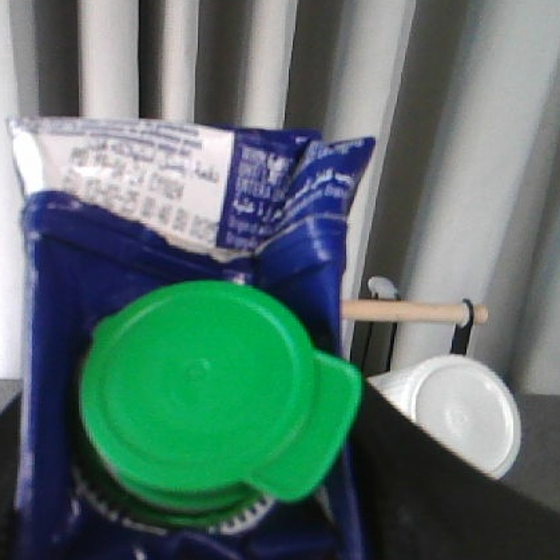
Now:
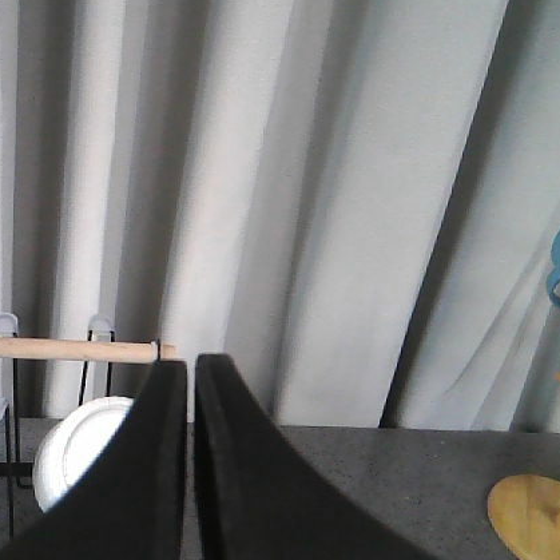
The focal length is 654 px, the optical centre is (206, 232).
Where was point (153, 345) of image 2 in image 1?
[464, 306]
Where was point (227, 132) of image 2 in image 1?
[509, 85]
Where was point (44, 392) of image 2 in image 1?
hidden
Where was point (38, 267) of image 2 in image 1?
hidden
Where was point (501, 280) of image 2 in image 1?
out of view
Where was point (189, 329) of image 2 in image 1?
[444, 294]
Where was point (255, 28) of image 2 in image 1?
out of view
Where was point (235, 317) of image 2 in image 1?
[492, 280]
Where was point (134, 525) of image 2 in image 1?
on the gripper
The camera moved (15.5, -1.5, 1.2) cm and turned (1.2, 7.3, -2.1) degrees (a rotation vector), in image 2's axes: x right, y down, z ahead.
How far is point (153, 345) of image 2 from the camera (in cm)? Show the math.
Match in image 1: (464, 306)
Lens distortion: small
Corrected for the turn = (464, 306) rotated by (-1.2, -7.3, 2.1) degrees = (369, 324)
Shift in x = 369 - 153 = 216 px
Pixels from centre = 369 - 206 = 163 px
Depth = (focal length * move right - pixels from centre * move ahead) / shift = (654 * 15.5 - 163 * 1.2) / 216 = (10137 - 195.6) / 216 = 9941.4 / 216 = 46.0 cm
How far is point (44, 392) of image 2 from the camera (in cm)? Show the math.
Match in image 1: hidden, so can't triangulate
Depth ~ 64.0 cm
